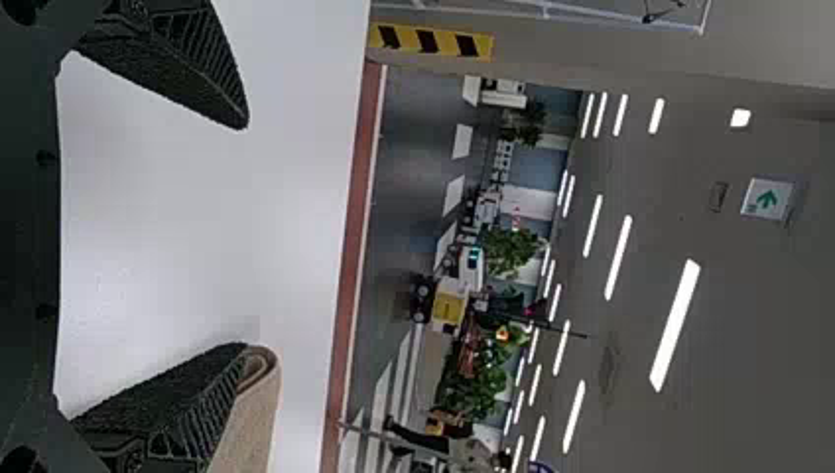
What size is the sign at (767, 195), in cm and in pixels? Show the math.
Real size: about 23.5 cm
Edges: (763, 218), (771, 179)
Size in pixels = sqrt((771 - 763)^2 + (218 - 179)^2) = 40 px
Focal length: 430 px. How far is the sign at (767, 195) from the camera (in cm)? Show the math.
Distance = focal length * real size / size in pixels = 430 * 23.5 / 40 = 252.6 cm
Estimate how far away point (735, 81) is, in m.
1.76
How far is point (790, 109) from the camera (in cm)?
209.8
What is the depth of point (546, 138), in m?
12.96
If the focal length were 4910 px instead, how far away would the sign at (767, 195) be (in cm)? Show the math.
Distance = focal length * real size / size in pixels = 4910 * 23.5 / 40 = 2884.6 cm
